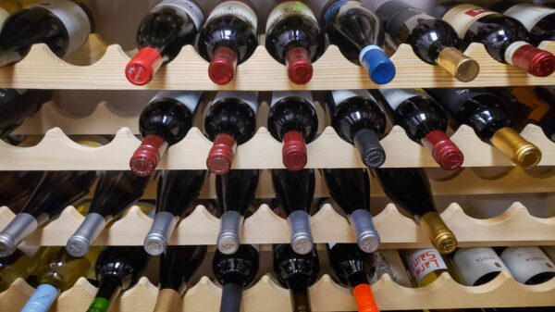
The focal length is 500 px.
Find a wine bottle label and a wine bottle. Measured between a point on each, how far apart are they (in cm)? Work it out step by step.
Wine bottle label: at (464, 17), depth ~ 67.7 cm
Wine bottle: at (488, 121), depth ~ 65.3 cm
Offset across the image ~ 14.4 cm
Depth offset = 67.7 - 65.3 = 2.4 cm
Total distance = sqrt(offset across the image**2 + depth offset**2) = sqrt(14.4**2 + 2.4**2) = 14.6 cm
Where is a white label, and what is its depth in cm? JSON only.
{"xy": [476, 263], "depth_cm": 73.0}
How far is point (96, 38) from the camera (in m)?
0.757
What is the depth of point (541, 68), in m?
0.554
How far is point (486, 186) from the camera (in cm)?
74.1
